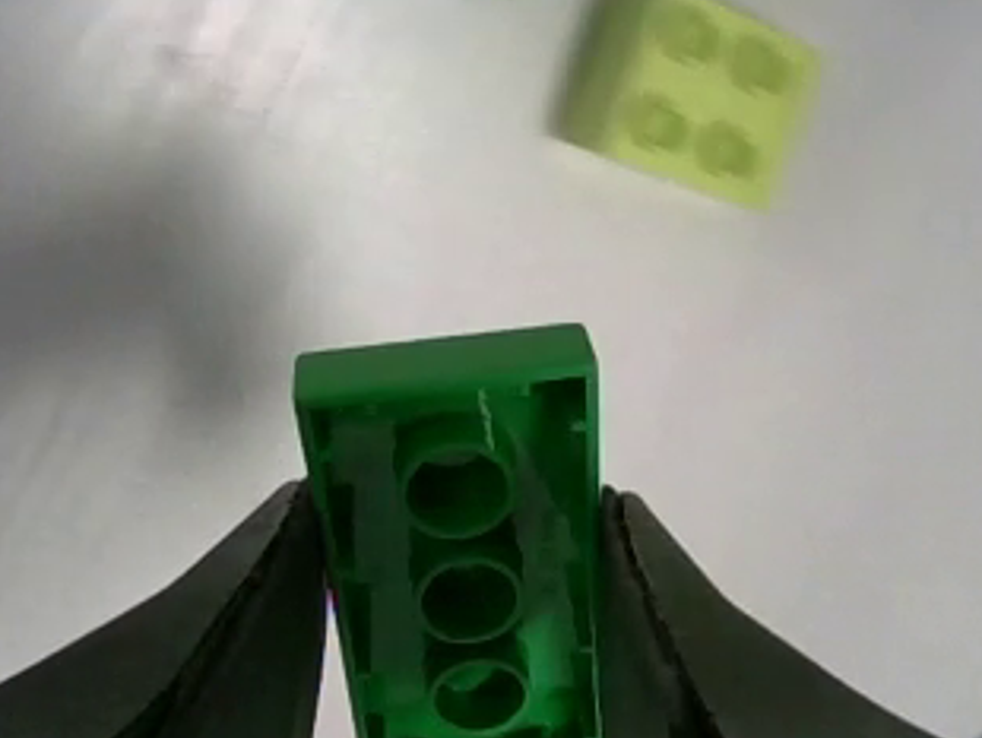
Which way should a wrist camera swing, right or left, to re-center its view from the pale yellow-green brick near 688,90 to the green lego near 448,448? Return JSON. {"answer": "left"}
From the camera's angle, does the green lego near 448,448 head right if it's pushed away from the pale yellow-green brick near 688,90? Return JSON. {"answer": "no"}
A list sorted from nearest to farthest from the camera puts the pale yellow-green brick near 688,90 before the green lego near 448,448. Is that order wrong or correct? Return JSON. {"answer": "wrong"}
